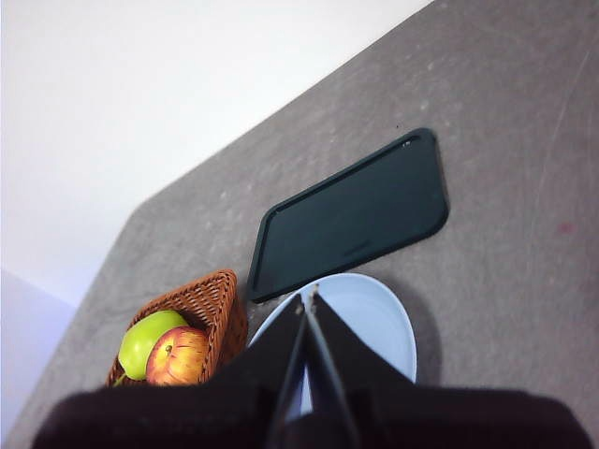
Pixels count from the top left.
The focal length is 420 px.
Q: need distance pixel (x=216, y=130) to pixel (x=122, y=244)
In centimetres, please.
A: approx. 35.9 centimetres
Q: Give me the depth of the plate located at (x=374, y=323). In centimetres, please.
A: approx. 37.0 centimetres
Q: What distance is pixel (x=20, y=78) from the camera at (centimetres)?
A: approx. 86.6 centimetres
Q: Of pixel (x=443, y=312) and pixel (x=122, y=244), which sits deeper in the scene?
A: pixel (x=122, y=244)
